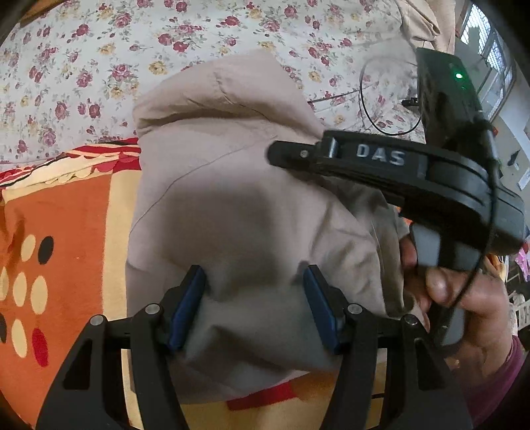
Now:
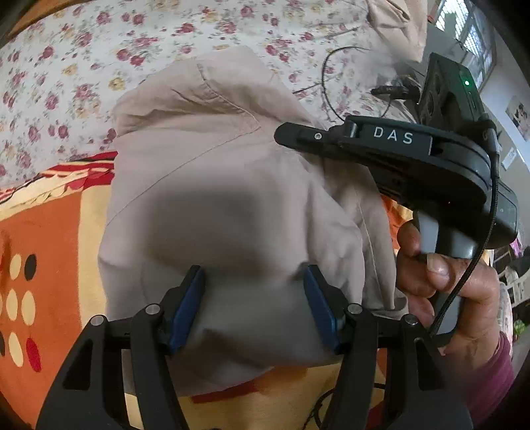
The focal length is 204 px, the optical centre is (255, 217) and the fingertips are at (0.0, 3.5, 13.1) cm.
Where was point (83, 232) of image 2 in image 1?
[112, 217]
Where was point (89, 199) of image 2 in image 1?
[120, 184]
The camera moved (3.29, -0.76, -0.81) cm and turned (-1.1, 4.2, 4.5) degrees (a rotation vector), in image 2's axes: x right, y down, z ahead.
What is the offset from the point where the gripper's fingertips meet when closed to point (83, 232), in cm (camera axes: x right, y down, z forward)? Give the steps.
In image 1: (112, 217)
Lens distortion: too large to triangulate
Estimated depth ≈ 16.0 cm
Right of the camera ≈ -18.3 cm
Down from the camera ≈ 1.6 cm
From the fingertips = (right, down, depth) − fingertips = (-18.3, 1.6, 16.0) − (0.0, 3.5, 13.1) = (-18.3, -1.9, 2.9) cm
Between the fingers? no
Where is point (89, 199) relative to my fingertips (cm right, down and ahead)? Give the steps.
In image 1: (120, 184)
Lens distortion: too large to triangulate
Estimated depth ≈ 19.1 cm
Right of the camera ≈ -20.5 cm
Down from the camera ≈ -2.2 cm
From the fingertips = (right, down, depth) − fingertips = (-20.5, -2.2, 19.1) − (0.0, 3.5, 13.1) = (-20.5, -5.7, 6.0) cm
Between the fingers? no
